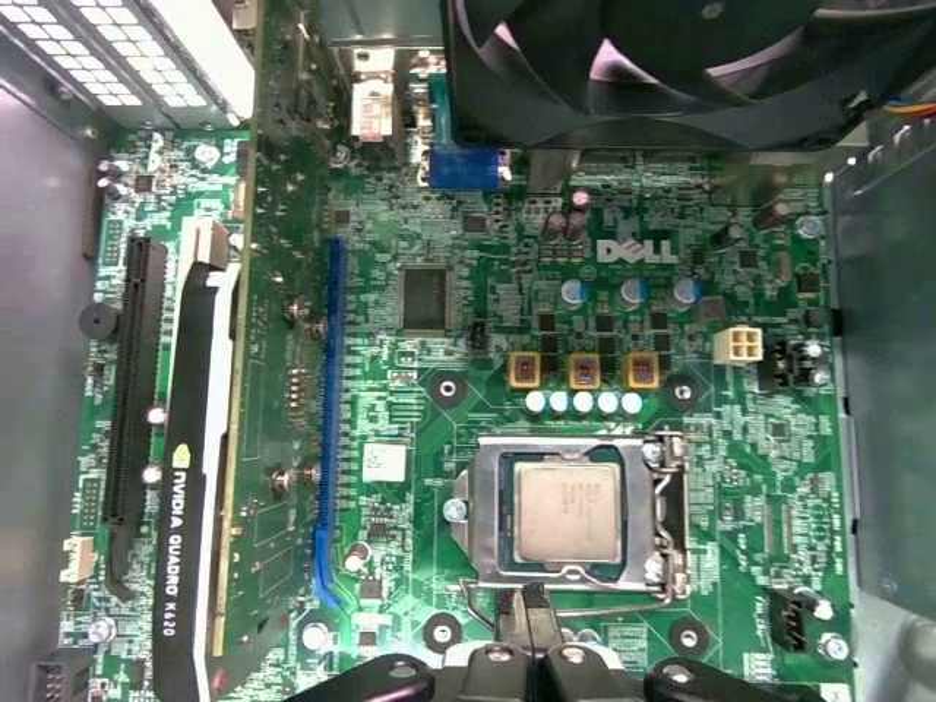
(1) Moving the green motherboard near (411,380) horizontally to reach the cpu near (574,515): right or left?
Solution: right
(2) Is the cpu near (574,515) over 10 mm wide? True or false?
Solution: True.
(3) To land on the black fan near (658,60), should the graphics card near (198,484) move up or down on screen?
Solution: up
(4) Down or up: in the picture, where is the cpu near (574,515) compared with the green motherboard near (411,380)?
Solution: down
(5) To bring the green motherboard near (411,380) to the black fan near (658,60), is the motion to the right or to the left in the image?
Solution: right
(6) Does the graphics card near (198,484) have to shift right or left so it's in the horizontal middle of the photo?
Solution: right
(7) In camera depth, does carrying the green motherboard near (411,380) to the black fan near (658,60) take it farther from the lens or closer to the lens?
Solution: closer
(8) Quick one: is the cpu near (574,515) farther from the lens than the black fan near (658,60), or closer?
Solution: farther
